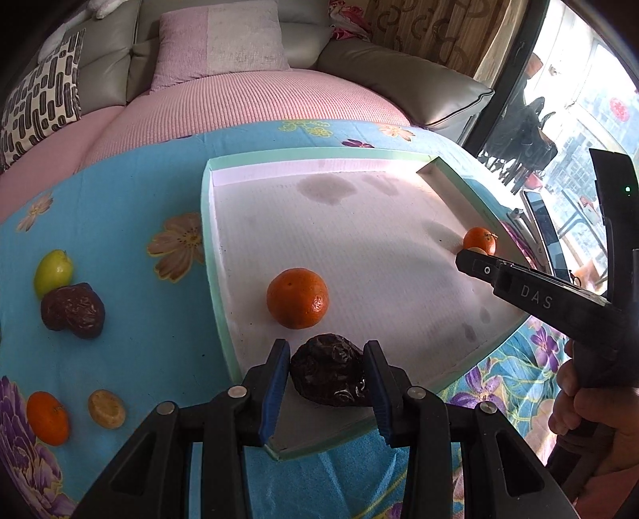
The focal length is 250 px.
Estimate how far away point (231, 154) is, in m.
0.240
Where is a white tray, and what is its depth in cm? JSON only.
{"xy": [380, 222], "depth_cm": 21.7}
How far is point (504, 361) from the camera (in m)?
0.167
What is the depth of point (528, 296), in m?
0.088
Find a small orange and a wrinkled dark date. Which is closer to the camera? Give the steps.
Small orange: pixel (298, 294), depth ~ 13.0 cm
Wrinkled dark date: pixel (327, 366), depth ~ 10.7 cm
Depths: 10.7 < 13.0
Closer: wrinkled dark date
